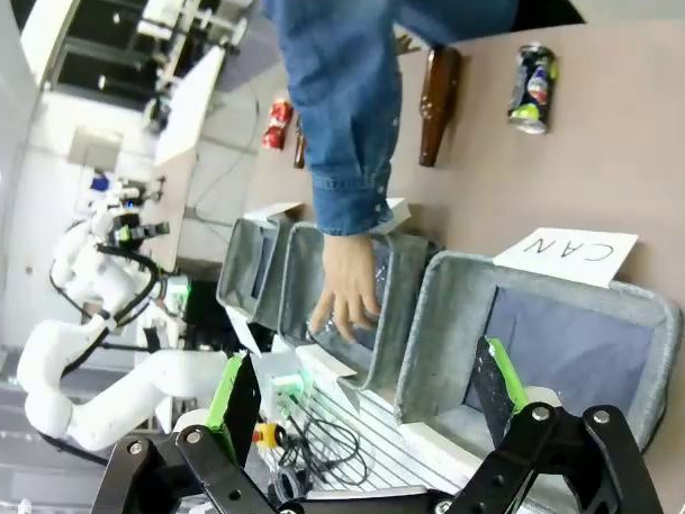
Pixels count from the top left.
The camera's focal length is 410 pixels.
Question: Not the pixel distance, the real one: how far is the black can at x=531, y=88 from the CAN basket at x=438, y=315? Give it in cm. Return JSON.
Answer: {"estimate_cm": 30.7}

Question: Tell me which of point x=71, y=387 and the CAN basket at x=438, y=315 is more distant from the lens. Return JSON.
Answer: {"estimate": "point x=71, y=387"}

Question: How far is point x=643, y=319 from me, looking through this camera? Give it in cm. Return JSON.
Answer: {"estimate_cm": 33.2}

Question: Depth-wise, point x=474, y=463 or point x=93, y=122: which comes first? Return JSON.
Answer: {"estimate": "point x=474, y=463"}

